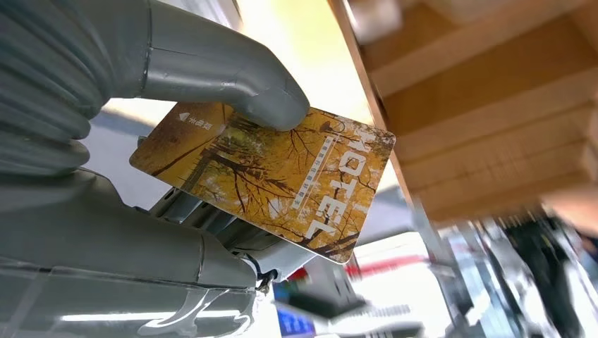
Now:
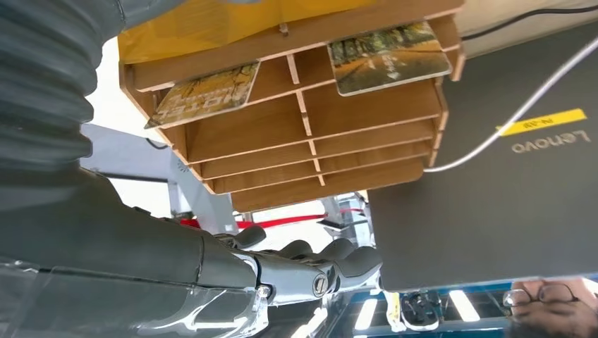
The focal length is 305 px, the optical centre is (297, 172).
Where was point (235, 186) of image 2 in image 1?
[447, 188]
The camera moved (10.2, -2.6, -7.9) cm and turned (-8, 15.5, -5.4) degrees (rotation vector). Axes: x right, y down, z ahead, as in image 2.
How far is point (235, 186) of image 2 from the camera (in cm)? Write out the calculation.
Match in image 1: (447, 188)
Lens distortion: small
Corrected for the turn = (447, 188) rotated by (8, -15.5, 5.4) degrees = (355, 155)
Shift in x = 355 - 235 = 120 px
Pixels from centre = 355 - 297 = 58 px
Depth = (focal length · move right - pixels from centre · move ahead) / shift = (305 · 10.2 - 58 · (-7.9)) / 120 = (3111 - (-458.2)) / 120 = 3569.2 / 120 = 29.7 cm
